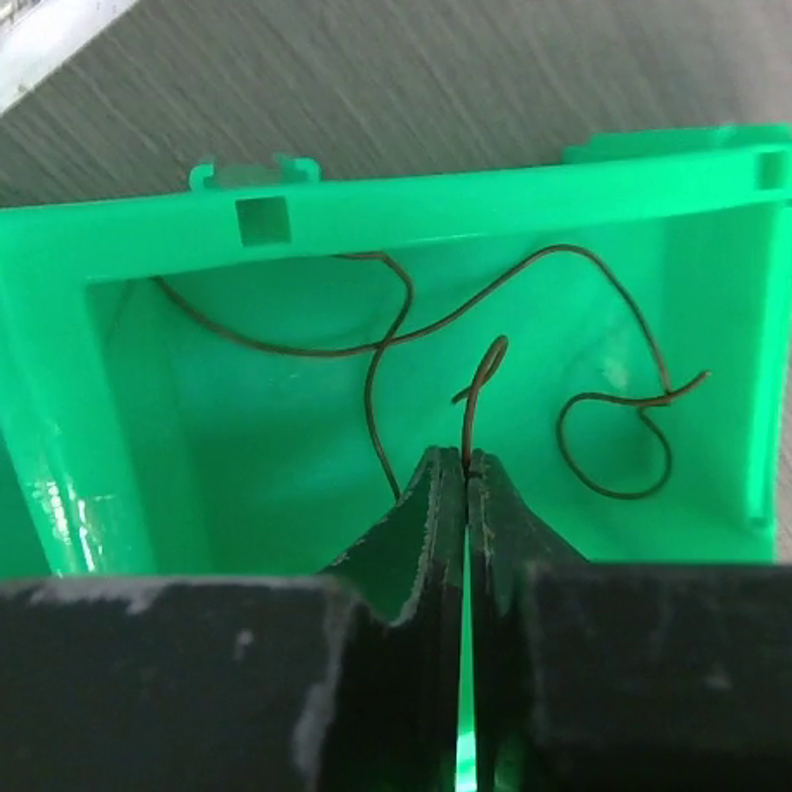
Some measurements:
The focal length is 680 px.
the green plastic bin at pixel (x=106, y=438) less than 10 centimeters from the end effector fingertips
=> yes
